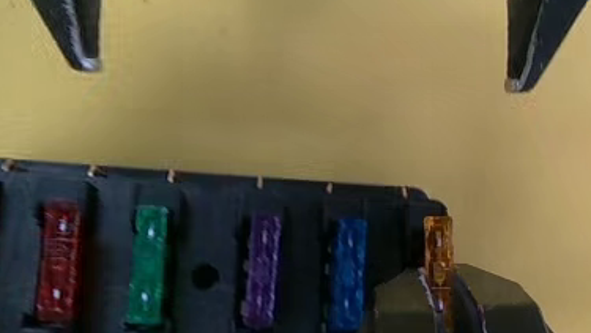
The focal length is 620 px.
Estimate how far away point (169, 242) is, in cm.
11.1
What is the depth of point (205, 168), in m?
0.14
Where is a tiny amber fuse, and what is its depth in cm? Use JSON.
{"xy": [438, 254], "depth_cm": 10.9}
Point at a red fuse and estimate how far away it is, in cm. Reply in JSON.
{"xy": [60, 223], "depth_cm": 10.5}
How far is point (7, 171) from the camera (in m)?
0.11
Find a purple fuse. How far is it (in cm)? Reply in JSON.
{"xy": [267, 226], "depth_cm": 11.4}
